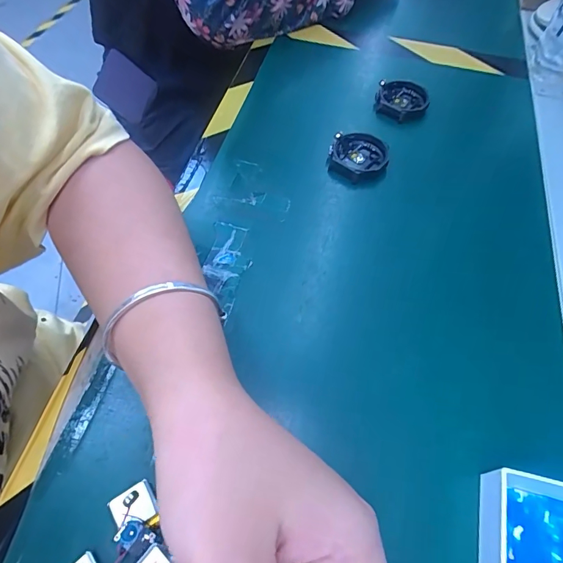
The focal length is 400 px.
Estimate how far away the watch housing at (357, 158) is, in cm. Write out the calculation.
Edges: (326, 159), (388, 159)
True span ~ 5.3 cm
Apparent span = 388 - 326 = 62 px
Distance from the camera = focal length * true span / apparent span = 400 * 5.3 / 62 = 34.2 cm
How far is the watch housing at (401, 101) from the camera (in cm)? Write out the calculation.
Edges: (374, 101), (429, 101)
True span ~ 5.4 cm
Apparent span = 429 - 374 = 55 px
Distance from the camera = focal length * true span / apparent span = 400 * 5.4 / 55 = 39.3 cm
